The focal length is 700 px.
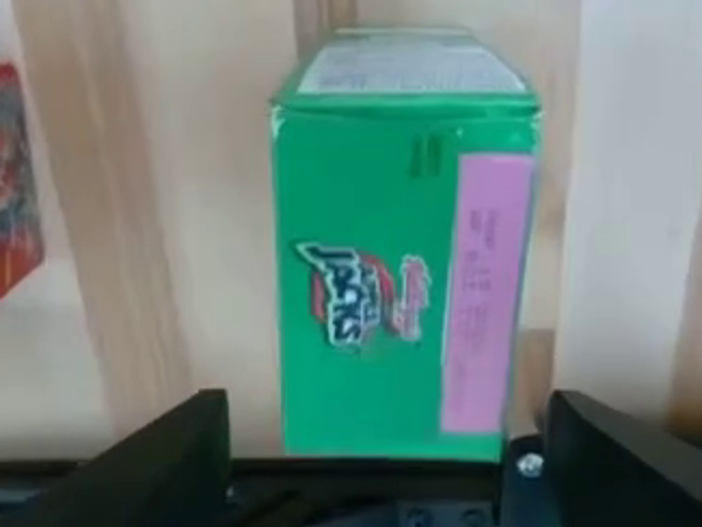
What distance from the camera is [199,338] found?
10.63 inches

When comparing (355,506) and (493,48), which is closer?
(493,48)

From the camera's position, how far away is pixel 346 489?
0.912 feet

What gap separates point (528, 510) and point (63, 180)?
0.681ft

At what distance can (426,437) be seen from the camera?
134 millimetres

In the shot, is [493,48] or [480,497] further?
[480,497]

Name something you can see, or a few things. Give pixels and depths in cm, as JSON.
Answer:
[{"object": "small green cardboard cereal box", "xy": [400, 234], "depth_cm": 11.9}]

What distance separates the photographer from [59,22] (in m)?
0.226

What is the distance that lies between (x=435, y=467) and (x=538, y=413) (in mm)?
46

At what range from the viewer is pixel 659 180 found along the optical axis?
0.777ft

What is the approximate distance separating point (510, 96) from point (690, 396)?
20.3cm

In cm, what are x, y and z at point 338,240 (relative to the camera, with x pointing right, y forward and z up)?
(-0.2, 12.0, 0.4)

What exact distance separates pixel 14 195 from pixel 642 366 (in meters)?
0.234

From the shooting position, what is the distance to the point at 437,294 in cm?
12.3

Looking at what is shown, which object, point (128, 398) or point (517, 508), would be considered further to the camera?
point (128, 398)

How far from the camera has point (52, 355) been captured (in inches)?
10.89

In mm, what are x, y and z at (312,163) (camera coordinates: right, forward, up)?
(-6, 116, 16)

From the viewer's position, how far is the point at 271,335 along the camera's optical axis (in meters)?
0.268
